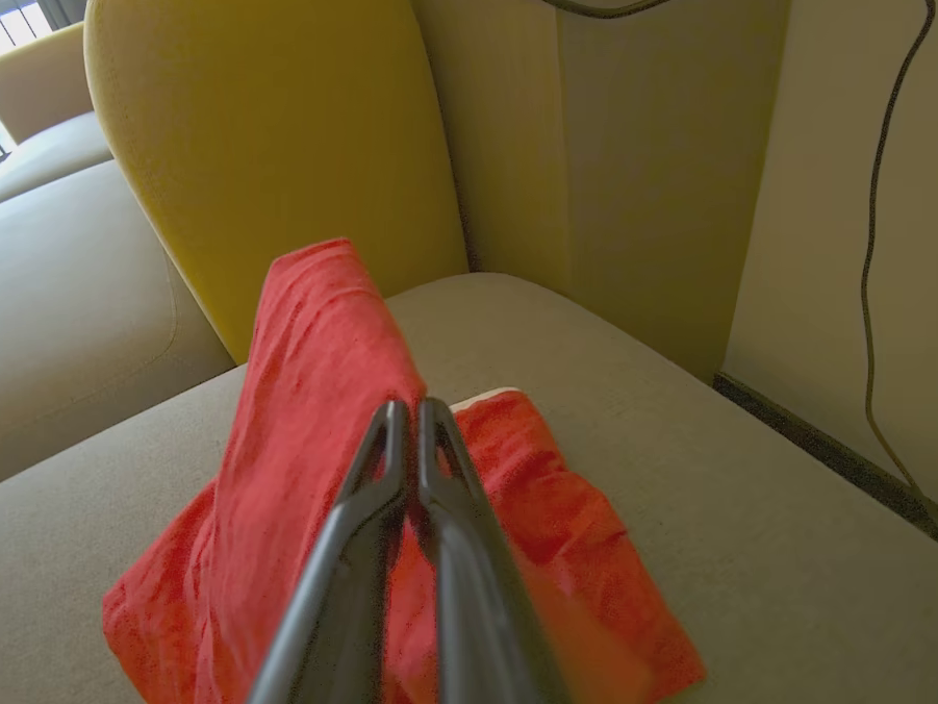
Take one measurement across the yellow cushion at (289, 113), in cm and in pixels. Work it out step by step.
Physical span ~ 29.0 cm
Endpoints: (128, 179), (426, 58)
Apparent span = sqrt((426 - 128)**2 + (179 - 58)**2) = 322 px
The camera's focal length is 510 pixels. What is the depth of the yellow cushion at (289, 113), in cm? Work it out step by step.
Depth = focal length * physical span / apparent span = 510 * 29.0 / 322 = 45.9 cm
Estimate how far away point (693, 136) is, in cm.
42.0
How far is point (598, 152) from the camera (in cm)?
40.1
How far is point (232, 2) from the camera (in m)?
0.402
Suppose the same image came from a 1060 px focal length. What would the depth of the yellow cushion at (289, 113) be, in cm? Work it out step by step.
Depth = focal length * physical span / apparent span = 1060 * 29.0 / 322 = 95.5 cm
